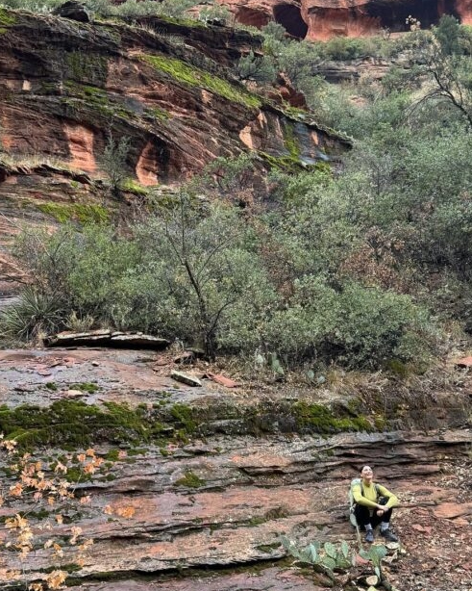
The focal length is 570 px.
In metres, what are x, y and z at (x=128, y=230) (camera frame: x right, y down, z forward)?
(-2.77, -1.64, 14.56)

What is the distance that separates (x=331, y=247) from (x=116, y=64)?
11.4m

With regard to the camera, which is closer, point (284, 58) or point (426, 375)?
point (426, 375)

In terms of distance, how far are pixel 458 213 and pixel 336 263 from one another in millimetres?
3311

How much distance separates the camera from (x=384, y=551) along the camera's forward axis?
607cm

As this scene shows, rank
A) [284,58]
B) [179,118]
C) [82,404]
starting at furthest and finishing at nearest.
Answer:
[284,58], [179,118], [82,404]

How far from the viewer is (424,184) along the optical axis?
629 inches

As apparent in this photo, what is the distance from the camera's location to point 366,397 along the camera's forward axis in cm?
915

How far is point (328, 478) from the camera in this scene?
7.83 metres

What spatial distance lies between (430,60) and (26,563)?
2043cm

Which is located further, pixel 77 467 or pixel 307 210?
pixel 307 210

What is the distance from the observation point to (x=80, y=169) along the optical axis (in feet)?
54.0

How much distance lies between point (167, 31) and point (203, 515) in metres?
23.7

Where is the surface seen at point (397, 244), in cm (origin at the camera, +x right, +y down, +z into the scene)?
(389, -119, 1422)

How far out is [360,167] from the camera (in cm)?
2005

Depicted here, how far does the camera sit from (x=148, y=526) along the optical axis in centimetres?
626

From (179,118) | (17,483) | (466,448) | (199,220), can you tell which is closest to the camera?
(17,483)

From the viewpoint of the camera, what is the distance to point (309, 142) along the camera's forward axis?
26.2 metres

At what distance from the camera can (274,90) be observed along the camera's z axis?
88.8 feet

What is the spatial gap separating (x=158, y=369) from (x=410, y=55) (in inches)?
1614

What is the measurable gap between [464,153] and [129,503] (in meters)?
13.4

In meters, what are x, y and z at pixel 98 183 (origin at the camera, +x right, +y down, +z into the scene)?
(-3.90, -3.13, 16.12)

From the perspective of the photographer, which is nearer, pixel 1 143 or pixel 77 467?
pixel 77 467
